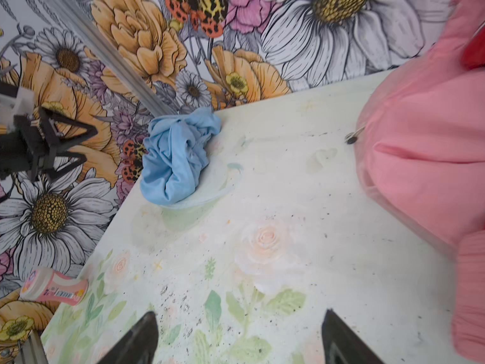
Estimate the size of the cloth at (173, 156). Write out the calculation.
Actual size ≈ 22.1 cm
Edges: (157, 204), (189, 114)
Apparent size = √((189 - 157)² + (204 - 114)²) = 96 px
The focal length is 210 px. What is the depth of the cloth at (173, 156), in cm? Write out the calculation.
Depth = focal length × actual size / apparent size = 210 × 22.1 / 96 = 48.3 cm
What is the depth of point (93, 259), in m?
0.595
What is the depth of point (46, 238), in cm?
58.0
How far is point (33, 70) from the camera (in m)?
0.539
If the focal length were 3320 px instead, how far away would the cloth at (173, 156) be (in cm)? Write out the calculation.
Depth = focal length × actual size / apparent size = 3320 × 22.1 / 96 = 764.3 cm
